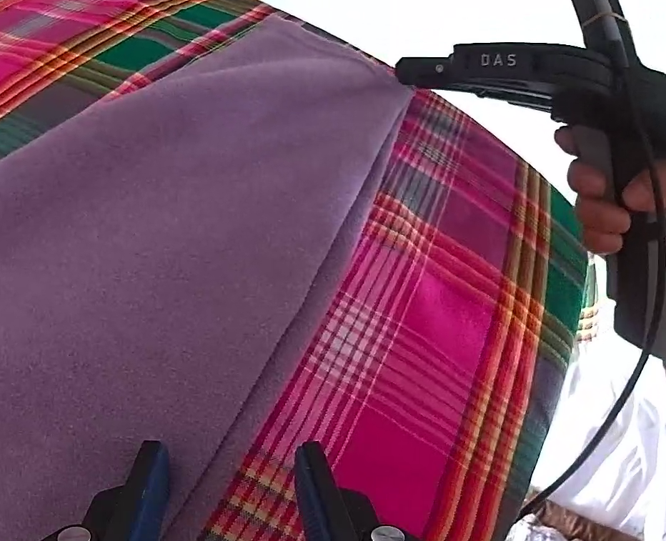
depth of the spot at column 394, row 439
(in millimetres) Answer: It's about 136 mm away.
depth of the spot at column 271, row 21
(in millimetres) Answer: It's about 274 mm away.
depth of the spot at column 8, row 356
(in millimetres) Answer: It's about 103 mm away.
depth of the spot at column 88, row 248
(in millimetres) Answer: It's about 133 mm away.
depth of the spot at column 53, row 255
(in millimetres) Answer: It's about 127 mm away.
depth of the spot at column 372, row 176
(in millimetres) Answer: It's about 201 mm away.
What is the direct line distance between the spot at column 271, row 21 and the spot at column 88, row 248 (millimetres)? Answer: The distance is about 224 mm.
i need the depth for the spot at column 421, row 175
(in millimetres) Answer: The camera is 215 mm from the spot at column 421, row 175.
